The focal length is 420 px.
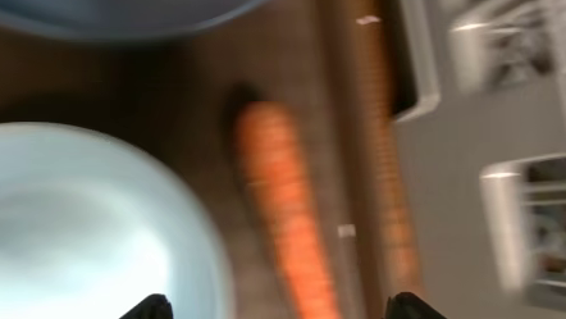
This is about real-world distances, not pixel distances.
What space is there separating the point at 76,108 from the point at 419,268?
0.641 feet

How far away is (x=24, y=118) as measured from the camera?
0.165 m

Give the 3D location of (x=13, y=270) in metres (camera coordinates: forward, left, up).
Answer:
(0.155, 0.103, -0.042)

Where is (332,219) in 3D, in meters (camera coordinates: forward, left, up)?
(0.218, -0.026, -0.032)

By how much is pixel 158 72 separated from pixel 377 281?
0.149 meters

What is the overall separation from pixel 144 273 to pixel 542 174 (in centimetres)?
17.5

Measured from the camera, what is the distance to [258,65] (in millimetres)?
212

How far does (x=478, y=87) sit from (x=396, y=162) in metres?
0.064

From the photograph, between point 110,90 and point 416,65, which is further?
point 416,65

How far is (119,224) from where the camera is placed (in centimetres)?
17.2

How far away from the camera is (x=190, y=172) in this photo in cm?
19.0

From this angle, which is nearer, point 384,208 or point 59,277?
point 59,277

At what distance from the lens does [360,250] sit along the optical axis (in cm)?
21.8

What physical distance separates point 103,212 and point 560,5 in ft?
0.650

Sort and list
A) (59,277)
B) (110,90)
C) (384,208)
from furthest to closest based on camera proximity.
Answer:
(384,208) → (110,90) → (59,277)

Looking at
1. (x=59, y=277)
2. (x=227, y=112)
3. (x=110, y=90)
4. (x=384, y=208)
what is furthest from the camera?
(x=384, y=208)

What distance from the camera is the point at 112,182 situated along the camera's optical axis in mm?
168

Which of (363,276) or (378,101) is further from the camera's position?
(378,101)

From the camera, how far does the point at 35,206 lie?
0.159 meters

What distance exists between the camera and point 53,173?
6.26 inches

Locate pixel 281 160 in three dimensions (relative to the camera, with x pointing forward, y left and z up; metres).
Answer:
(0.182, 0.001, -0.001)

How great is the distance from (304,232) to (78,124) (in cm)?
10.7

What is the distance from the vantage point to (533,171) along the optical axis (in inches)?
7.11
